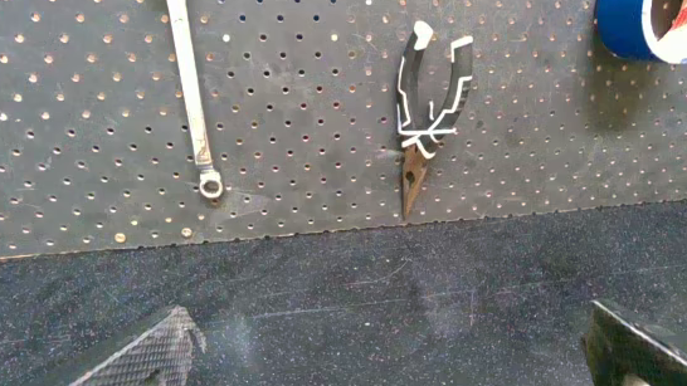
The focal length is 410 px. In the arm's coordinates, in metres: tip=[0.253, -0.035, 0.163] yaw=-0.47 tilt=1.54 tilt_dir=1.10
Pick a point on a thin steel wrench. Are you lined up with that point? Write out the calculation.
Thin steel wrench: pixel (185, 64)
Where the gripper would land if it went straight down: below the image
Offset right in the image ≈ -0.152 m
Offset up in the image ≈ 0.212 m
Image right, in the arm's axes = (cos(yaw), sin(yaw)) = (cos(-0.47), sin(-0.47)) = (0.892, -0.453)
Image up, in the arm's axes = (-sin(yaw), cos(yaw)) = (0.453, 0.892)
Move = offset right * image right + offset up * image up = -0.152 * (0.892, -0.453) + 0.212 * (0.453, 0.892) = (-0.040, 0.258) m
Target = tip + move = (0.253, -0.035) + (-0.040, 0.258) = (0.213, 0.223) m
Length of the move = sqrt((-0.040)^2 + 0.258^2) = 0.261 m
Lined up (within 0.02 m)? 0.261 >= 0.02, so no
